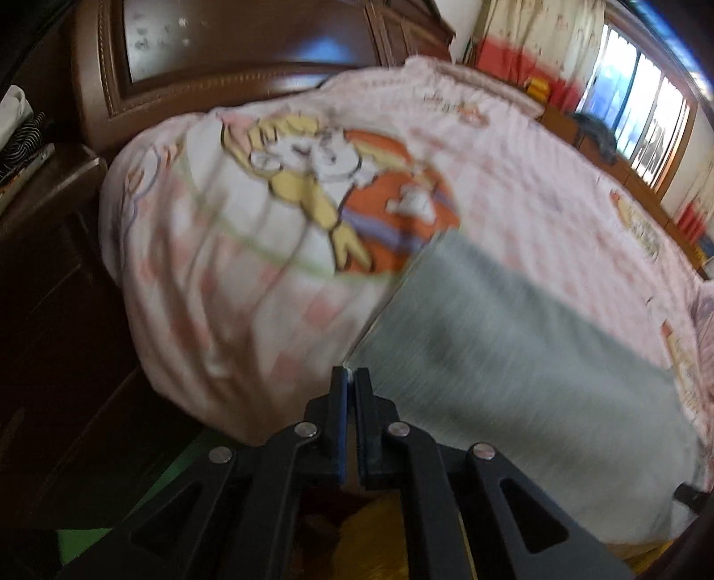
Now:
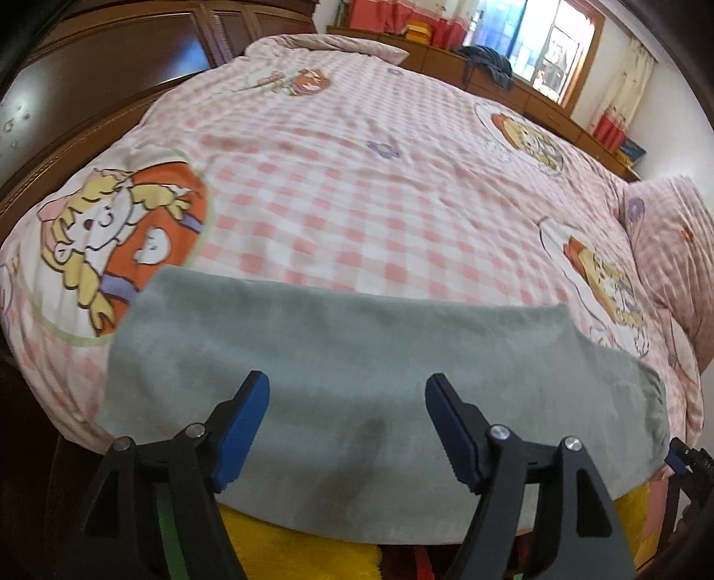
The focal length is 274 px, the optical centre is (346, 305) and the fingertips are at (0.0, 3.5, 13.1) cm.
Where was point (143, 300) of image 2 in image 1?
[437, 254]
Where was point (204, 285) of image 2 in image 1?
[497, 266]
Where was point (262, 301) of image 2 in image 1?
[542, 302]
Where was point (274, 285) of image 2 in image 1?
[545, 290]
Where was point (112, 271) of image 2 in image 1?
[358, 209]
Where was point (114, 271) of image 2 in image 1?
[363, 211]
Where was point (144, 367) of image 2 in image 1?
[451, 330]
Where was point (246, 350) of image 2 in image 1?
[541, 341]
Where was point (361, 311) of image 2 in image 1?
[593, 333]
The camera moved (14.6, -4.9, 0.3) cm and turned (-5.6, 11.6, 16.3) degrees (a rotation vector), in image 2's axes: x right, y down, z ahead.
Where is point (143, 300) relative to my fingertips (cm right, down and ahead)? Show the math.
Match in image 1: (437, 254)
Lens distortion: too large to triangulate
Estimated depth ≈ 14.6 cm
Right of the camera ≈ -13.6 cm
Down from the camera ≈ -0.3 cm
From the fingertips = (right, down, depth) - fingertips = (-13.6, -0.3, 14.6) - (0.0, 3.5, 13.1) = (-13.6, -3.8, 1.5) cm
Between the fingers? no
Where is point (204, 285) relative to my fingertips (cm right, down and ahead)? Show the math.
Match in image 1: (497, 266)
Lens distortion: too large to triangulate
Estimated depth ≈ 16.5 cm
Right of the camera ≈ -9.5 cm
Down from the camera ≈ -1.3 cm
From the fingertips = (right, down, depth) - fingertips = (-9.5, -1.3, 16.5) - (0.0, 3.5, 13.1) = (-9.5, -4.8, 3.4) cm
Between the fingers? no
